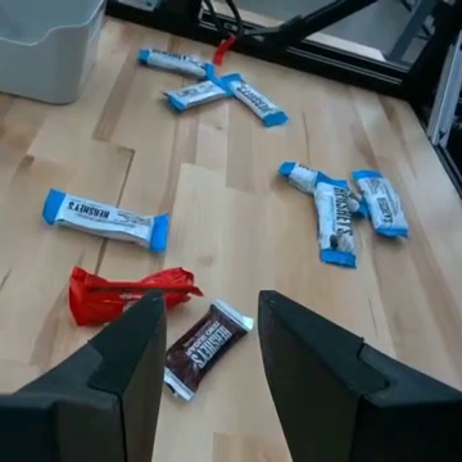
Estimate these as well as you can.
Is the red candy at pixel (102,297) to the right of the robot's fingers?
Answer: no
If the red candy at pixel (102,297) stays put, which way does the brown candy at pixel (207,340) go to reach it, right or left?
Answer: left
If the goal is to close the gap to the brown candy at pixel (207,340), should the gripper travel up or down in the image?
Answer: down
